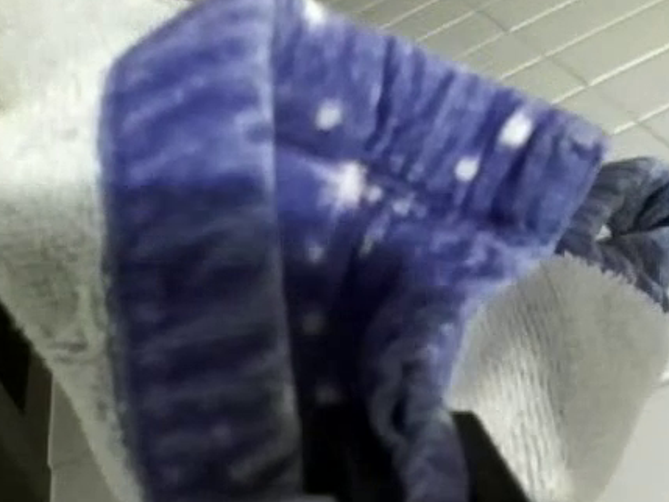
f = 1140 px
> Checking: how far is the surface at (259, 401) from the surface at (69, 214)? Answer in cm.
3.3 cm
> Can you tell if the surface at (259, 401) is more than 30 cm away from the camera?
no
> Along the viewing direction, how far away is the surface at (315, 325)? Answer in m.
0.148 m
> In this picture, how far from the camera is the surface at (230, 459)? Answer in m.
0.143 m
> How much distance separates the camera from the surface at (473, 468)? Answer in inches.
5.9 in
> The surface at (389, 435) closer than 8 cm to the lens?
no
